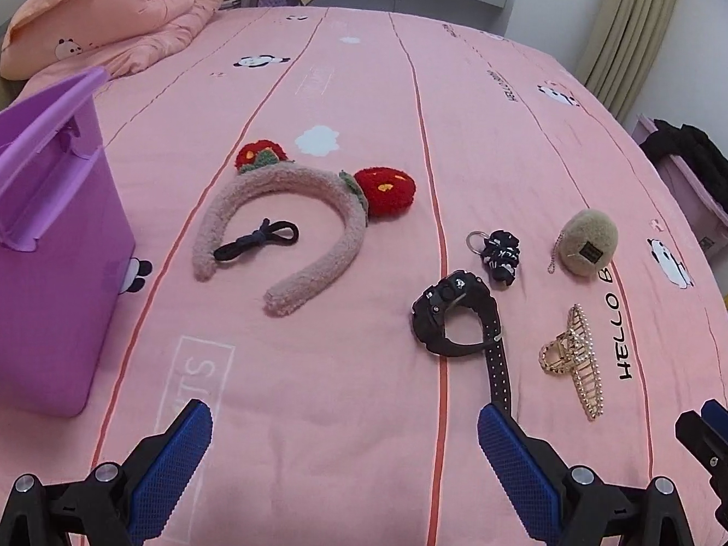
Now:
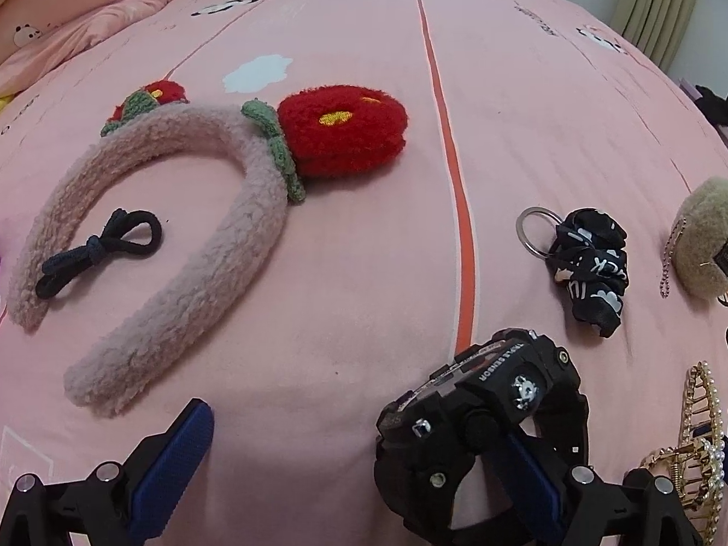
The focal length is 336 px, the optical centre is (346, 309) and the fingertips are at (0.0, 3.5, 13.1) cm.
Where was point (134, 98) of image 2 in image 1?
[263, 153]
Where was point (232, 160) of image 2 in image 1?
[325, 200]
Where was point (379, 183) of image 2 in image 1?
[402, 219]
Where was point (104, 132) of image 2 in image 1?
[243, 170]
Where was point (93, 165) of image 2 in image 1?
[238, 190]
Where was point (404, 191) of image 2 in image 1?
[413, 224]
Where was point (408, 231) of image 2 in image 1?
[417, 241]
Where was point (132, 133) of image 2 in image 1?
[264, 174]
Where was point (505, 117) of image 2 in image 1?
[466, 181]
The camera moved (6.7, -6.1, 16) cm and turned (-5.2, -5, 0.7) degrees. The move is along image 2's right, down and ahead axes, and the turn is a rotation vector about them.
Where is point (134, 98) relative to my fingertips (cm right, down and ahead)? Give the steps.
Same point in image 1: (263, 153)
Lens distortion: too large to triangulate
Depth by eye ≈ 14.0 cm
Right of the camera ≈ -12.6 cm
Down from the camera ≈ -12.6 cm
From the fingertips = (right, down, depth) - fingertips = (-12.6, -12.6, 14.0) - (0.0, 3.5, 13.1) = (-12.6, -16.1, 0.9) cm
Would the fingertips close on that exact spot? no
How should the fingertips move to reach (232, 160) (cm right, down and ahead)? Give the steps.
Same point in image 1: (325, 200)
Lens distortion: too large to triangulate
Depth by eye ≈ 15.8 cm
Right of the camera ≈ -6.0 cm
Down from the camera ≈ -7.9 cm
From the fingertips = (right, down, depth) - fingertips = (-6.0, -7.9, 15.8) - (0.0, 3.5, 13.1) = (-6.0, -11.4, 2.7) cm
Would the fingertips close on that exact spot? no
